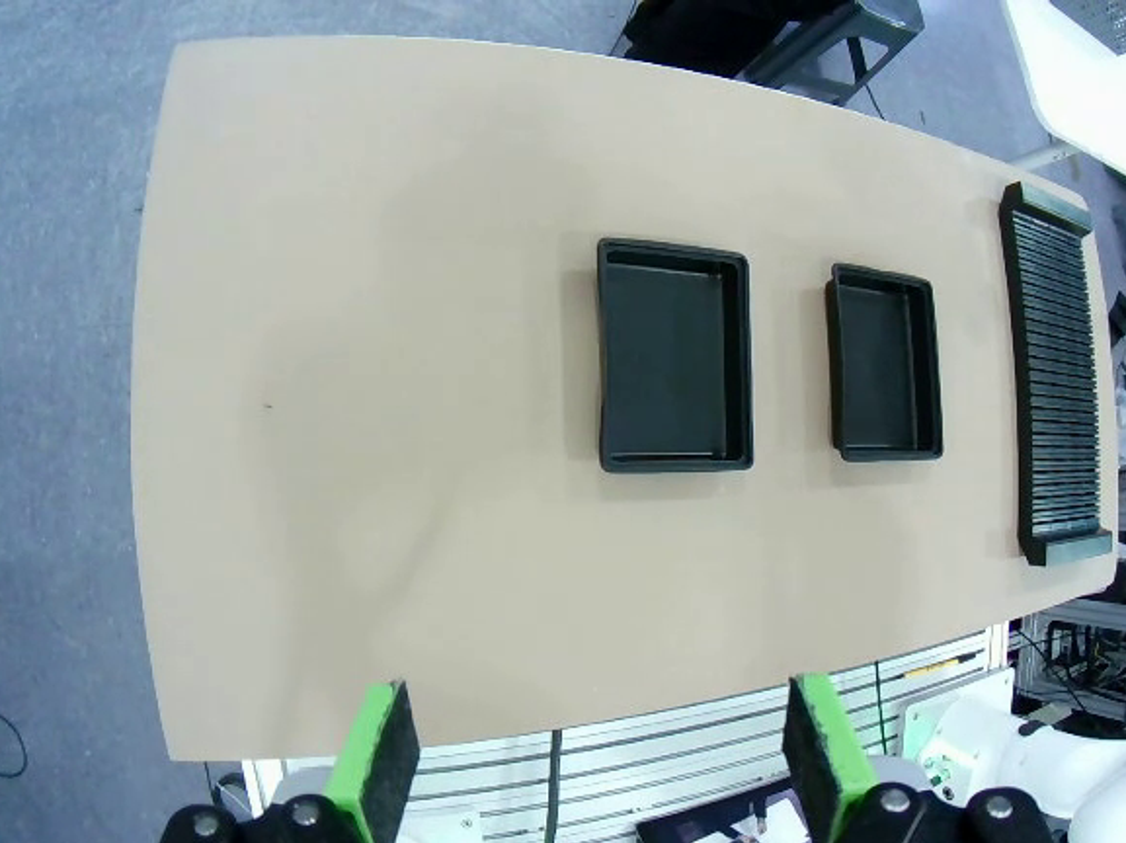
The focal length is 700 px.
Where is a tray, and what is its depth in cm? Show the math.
Location: (674, 317)
Edge pixels: (604, 355), (749, 354)
Span in pixels = √((749 - 604)² + (355 - 354)²) = 145 px
Real span ≈ 12.7 cm
Distance = focal length × real span / span in pixels = 700 × 12.7 / 145 = 61.3 cm
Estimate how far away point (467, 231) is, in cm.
53.3
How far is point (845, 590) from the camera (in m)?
0.667
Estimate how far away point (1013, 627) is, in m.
1.920
